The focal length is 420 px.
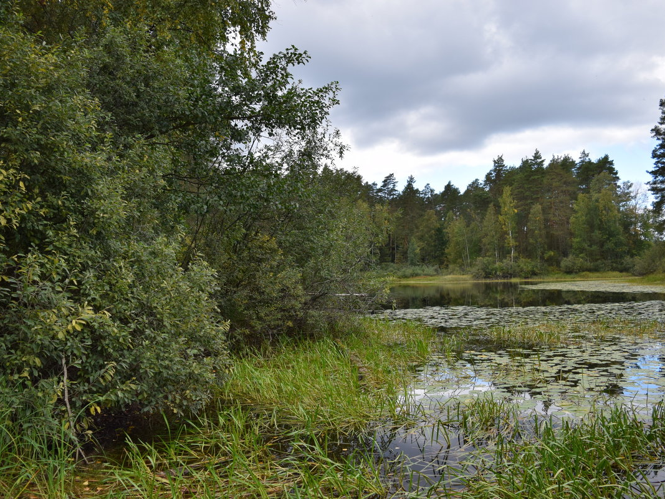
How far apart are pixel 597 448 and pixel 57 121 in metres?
6.22

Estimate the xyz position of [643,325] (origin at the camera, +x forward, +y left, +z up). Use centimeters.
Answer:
(1268, -909, -224)

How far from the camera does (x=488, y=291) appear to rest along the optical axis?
34.7 m

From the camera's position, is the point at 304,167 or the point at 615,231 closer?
the point at 304,167

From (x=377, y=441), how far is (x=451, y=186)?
249 feet

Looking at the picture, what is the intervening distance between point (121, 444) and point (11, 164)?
2999 millimetres

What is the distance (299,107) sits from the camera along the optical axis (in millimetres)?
8419

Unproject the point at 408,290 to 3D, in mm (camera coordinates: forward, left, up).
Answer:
(39841, -7087, -3887)

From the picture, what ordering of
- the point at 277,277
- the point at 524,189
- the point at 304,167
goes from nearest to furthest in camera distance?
the point at 277,277 → the point at 304,167 → the point at 524,189

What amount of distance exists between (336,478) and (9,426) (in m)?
2.71

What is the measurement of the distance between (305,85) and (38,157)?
5966mm

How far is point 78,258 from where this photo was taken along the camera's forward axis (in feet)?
13.6

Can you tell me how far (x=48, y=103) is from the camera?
13.8 ft

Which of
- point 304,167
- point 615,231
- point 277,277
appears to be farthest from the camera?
point 615,231

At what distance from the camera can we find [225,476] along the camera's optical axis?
3.70 m

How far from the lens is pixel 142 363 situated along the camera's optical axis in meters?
4.14

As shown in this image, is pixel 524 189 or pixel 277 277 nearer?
pixel 277 277

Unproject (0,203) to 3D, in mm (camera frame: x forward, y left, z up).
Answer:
(3712, 3001, 420)

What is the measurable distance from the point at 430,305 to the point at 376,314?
6358 mm

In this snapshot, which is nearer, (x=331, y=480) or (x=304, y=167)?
(x=331, y=480)

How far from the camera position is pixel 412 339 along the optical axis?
1085 centimetres

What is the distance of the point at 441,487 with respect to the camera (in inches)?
141

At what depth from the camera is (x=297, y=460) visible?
3932 millimetres
